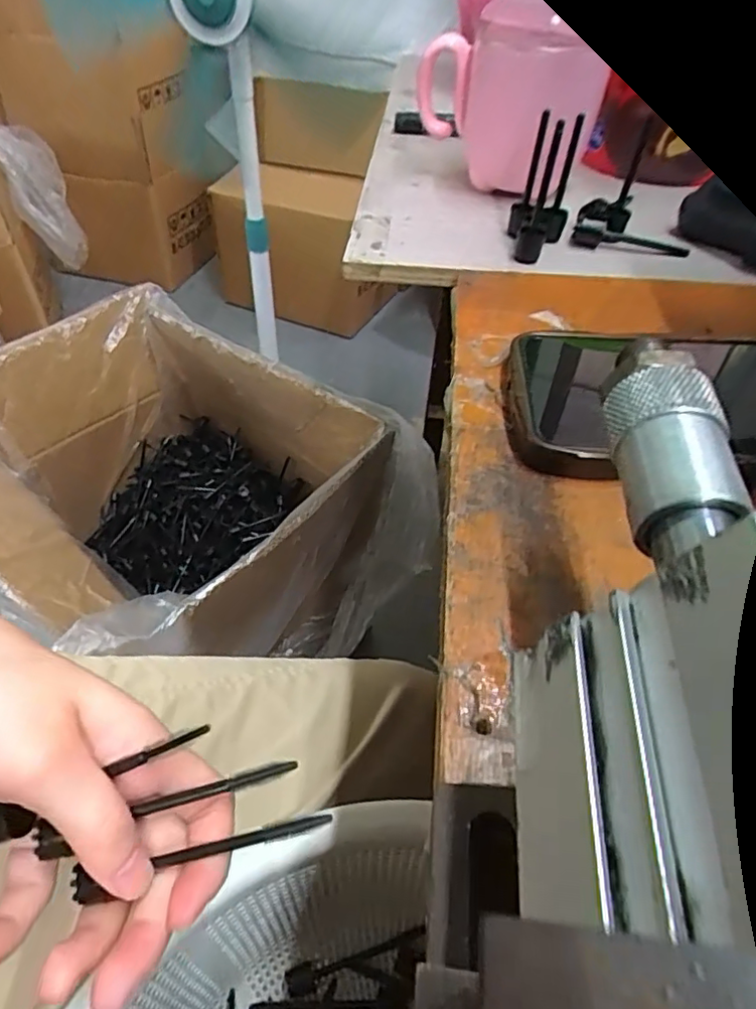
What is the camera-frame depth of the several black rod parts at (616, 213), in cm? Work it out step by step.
Opposite edges: (653, 115), (654, 253)
Physical span across the view ≈ 7.7 cm
Span in the image = √((654 - 653)² + (253 - 115)²) = 138 px
Focal length ≈ 600 px
Distance from the camera = focal length · physical span / span in the image = 600 · 7.7 / 138 = 33.5 cm
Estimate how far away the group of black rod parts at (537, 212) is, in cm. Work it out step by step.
Opposite edges: (550, 112), (522, 264)
Physical span across the view ≈ 8.3 cm
Span in the image = √((550 - 522)² + (264 - 112)²) = 155 px
Distance from the camera = focal length · physical span / span in the image = 600 · 8.3 / 155 = 32.1 cm
